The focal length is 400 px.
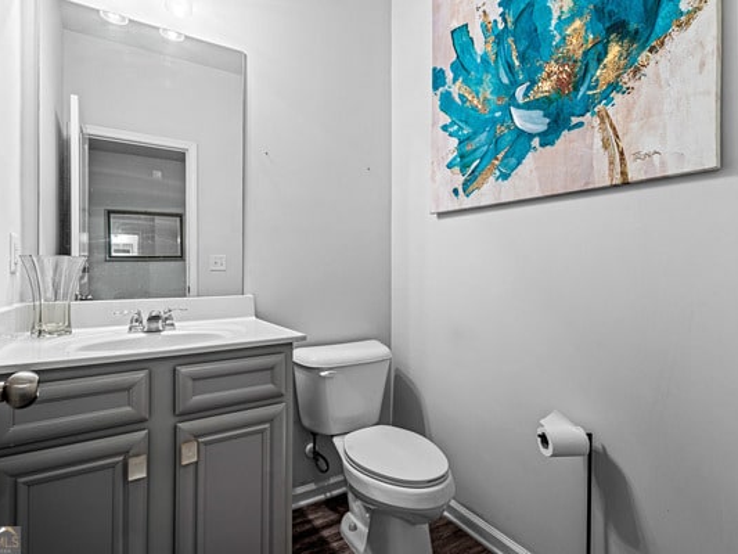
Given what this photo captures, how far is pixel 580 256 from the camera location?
52.2 inches

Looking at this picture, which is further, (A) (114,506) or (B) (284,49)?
(B) (284,49)

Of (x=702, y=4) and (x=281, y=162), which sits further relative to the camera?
(x=281, y=162)

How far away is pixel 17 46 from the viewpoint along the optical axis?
125 centimetres

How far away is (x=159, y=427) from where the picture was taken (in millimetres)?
1111

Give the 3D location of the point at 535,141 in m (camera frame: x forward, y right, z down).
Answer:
(1.42, 0.58, -0.48)

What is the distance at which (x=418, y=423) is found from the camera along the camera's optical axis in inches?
78.2

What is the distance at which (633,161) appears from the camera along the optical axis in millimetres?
1173

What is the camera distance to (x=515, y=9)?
1.47m

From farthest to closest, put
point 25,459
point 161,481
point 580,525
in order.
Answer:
point 580,525 > point 161,481 > point 25,459

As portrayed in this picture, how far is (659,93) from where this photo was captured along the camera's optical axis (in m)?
1.11

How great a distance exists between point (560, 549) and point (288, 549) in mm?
927

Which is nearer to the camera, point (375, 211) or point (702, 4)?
point (702, 4)

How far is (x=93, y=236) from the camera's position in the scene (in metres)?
1.45

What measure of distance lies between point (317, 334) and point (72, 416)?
1047 mm

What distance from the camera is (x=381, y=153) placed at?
2112mm

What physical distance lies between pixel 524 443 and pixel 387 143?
1557 mm

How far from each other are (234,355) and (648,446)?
125 cm

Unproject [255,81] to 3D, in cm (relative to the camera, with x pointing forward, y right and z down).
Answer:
(173, -51, -87)

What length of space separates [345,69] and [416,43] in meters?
0.37

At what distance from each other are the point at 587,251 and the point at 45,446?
164cm

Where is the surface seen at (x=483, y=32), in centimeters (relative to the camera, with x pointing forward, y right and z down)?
(160, 46, -97)

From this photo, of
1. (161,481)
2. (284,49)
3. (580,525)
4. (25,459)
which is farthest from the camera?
(284,49)
